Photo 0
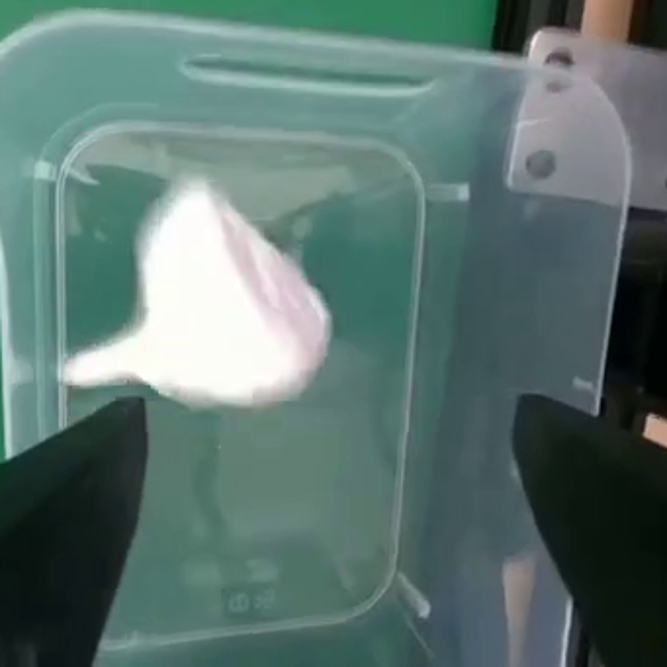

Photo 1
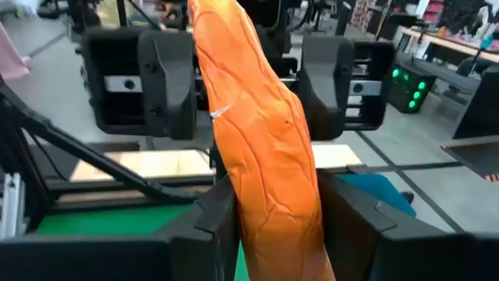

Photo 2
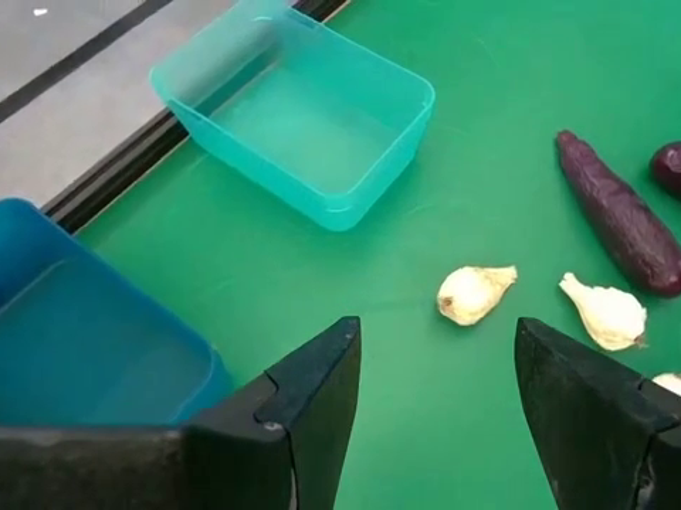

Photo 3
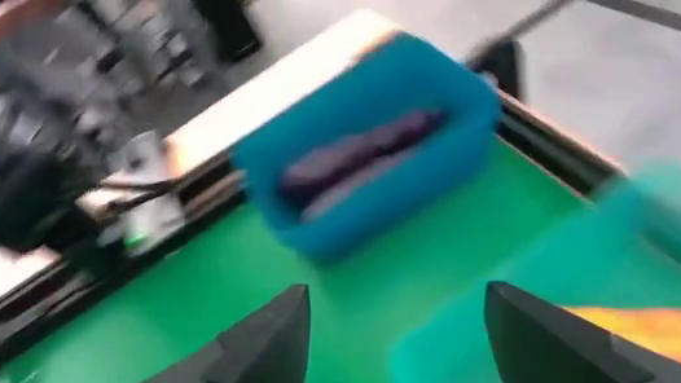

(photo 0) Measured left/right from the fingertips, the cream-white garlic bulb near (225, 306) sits 0.026 m left.
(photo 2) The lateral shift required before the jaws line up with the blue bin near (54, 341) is 0.239 m left.
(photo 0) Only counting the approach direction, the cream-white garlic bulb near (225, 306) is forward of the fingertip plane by 0.061 m.
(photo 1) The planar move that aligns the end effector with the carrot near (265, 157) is 0.005 m left and 0.021 m up.
